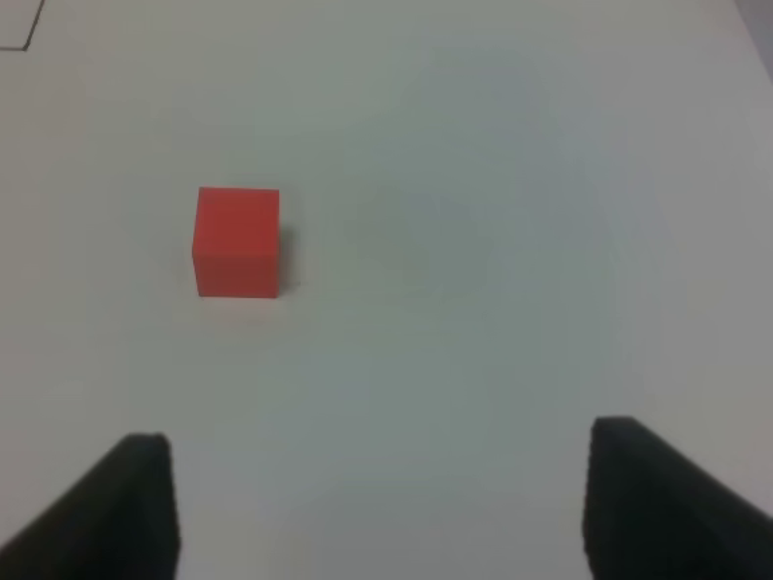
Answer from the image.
how far ahead of the gripper tips is the red block at [234, 250] along its axis
[m] Number only. 0.258
Before grasping the red block at [234, 250], does the gripper need to go left? yes
